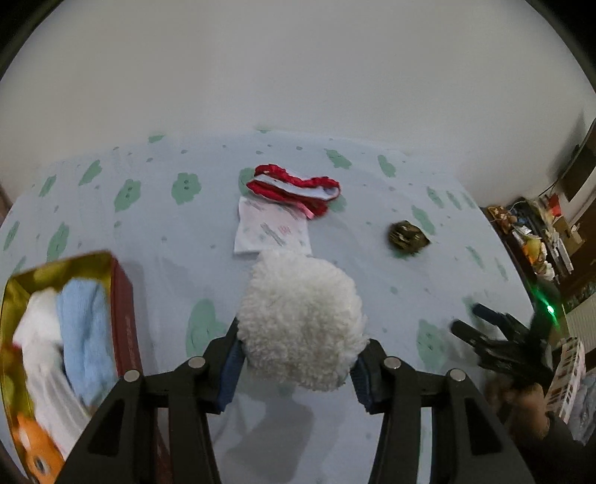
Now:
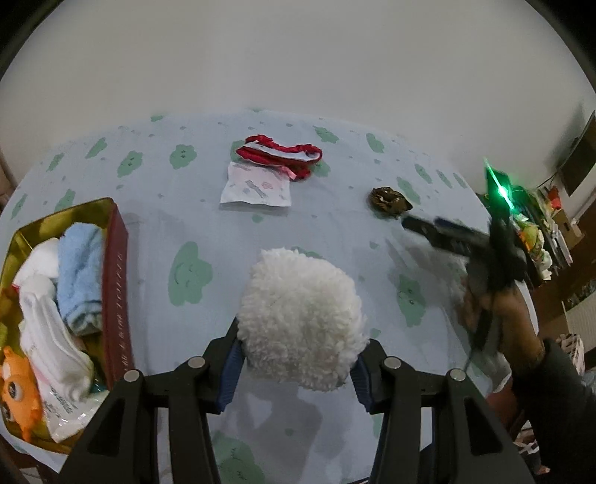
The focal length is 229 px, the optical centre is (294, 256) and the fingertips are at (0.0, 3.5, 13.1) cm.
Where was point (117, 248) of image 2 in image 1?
[125, 312]
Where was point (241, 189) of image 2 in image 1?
[256, 235]
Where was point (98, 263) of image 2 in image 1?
[104, 329]
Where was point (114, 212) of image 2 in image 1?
[115, 267]
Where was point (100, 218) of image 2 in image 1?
[99, 268]
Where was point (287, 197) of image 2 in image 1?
[306, 242]
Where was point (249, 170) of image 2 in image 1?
[263, 210]
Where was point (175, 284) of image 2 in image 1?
[193, 348]
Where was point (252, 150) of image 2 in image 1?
[265, 185]
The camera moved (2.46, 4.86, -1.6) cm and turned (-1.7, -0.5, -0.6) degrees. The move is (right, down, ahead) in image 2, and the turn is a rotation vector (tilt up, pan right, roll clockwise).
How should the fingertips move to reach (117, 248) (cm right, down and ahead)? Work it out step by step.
In image 1: (125, 312)
Lens distortion: too large to triangulate
Estimated depth: about 16.9 cm
Right of the camera: about -16.7 cm
Down from the camera: about -0.8 cm
From the fingertips = (right, down, depth) - fingertips = (-16.7, -0.8, 16.9) - (0.0, 3.5, 13.1) = (-16.7, -4.3, 3.8) cm
Would closing now pinch that exact spot? no
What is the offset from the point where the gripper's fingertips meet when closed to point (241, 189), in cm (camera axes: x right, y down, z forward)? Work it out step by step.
In image 1: (256, 235)
Lens distortion: too large to triangulate
Estimated depth: about 25.2 cm
Right of the camera: about -6.2 cm
Down from the camera: about -7.8 cm
From the fingertips = (right, down, depth) - fingertips = (-6.2, -7.8, 25.2) - (0.0, 3.5, 13.1) = (-6.2, -11.3, 12.1) cm
Would closing now pinch that exact spot? no
